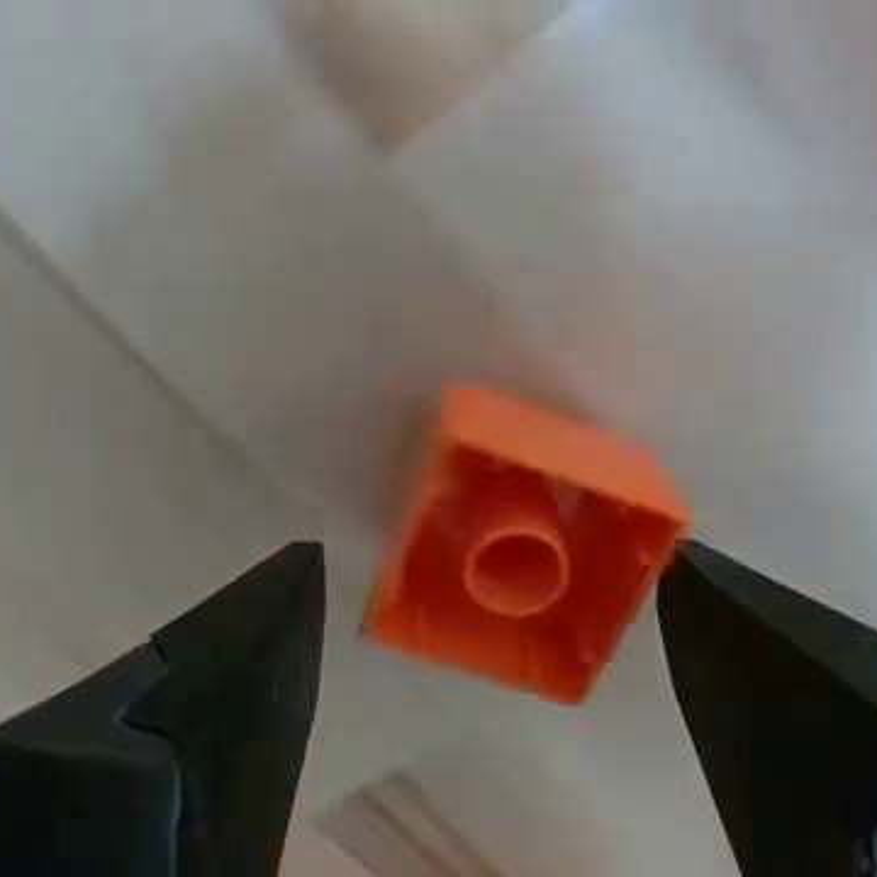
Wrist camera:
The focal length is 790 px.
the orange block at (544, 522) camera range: 0.10 metres
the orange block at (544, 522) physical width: 0.03 metres
